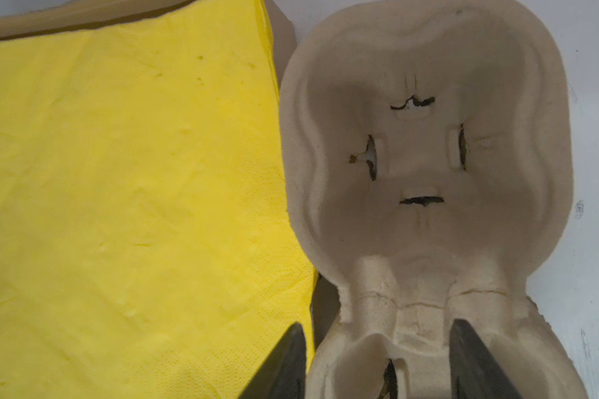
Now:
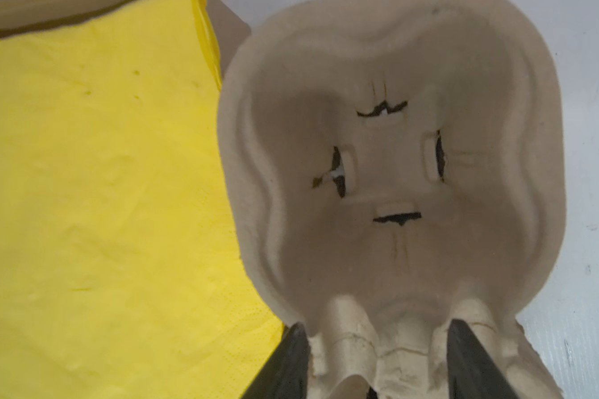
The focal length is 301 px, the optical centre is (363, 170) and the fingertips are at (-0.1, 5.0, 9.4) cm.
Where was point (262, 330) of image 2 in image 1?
[294, 290]
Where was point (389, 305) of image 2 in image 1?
[411, 261]
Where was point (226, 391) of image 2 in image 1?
[260, 345]
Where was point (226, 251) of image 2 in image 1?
[267, 216]
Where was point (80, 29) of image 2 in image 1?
[157, 21]
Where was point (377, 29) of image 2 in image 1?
[411, 25]
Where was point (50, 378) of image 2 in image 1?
[111, 322]
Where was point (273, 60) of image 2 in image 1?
[327, 49]
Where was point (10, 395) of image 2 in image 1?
[77, 335]
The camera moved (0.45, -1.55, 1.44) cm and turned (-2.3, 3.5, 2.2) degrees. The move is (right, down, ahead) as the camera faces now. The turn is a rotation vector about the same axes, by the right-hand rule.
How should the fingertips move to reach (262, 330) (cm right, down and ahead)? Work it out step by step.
In image 1: (294, 290)
Lens distortion: small
Corrected for the turn = (294, 290) rotated by (2.3, -3.5, -2.2) degrees = (280, 281)
Disparity in y = 281 − 330 = -49 px
Pixels from centre = 281 − 170 = 111 px
Depth = (focal length × move down − pixels from centre × move ahead) ÷ disparity = (301 × (-1.55) − 111 × 1.44) ÷ (-49) = (-466.55 − 159.84) ÷ (-49) = -626.39 ÷ (-49) = 12.8 cm
Right of the camera ≈ -4.4 cm
Down from the camera ≈ 6.4 cm
Offset = (right, down, depth) − fingertips = (-4.4, 6.4, 12.8) − (-0.1, 5.0, 9.4) = (-4.3, 1.4, 3.4) cm
Between the fingers? no
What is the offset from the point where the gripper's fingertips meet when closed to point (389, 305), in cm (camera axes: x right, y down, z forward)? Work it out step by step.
In image 1: (411, 261)
Lens distortion: small
Corrected for the turn = (411, 261) rotated by (2.3, -3.5, -2.2) degrees = (395, 246)
Disparity in y = 246 − 305 = -59 px
Pixels from centre = 246 − 170 = 76 px
Depth = (focal length × move down − pixels from centre × move ahead) ÷ disparity = (301 × (-1.55) − 76 × 1.44) ÷ (-59) = (-466.55 − 109.44) ÷ (-59) = -575.99 ÷ (-59) = 9.8 cm
Right of the camera ≈ 0.8 cm
Down from the camera ≈ 4.1 cm
Offset = (right, down, depth) − fingertips = (0.8, 4.1, 9.8) − (-0.1, 5.0, 9.4) = (0.9, -0.9, 0.4) cm
Between the fingers? maybe
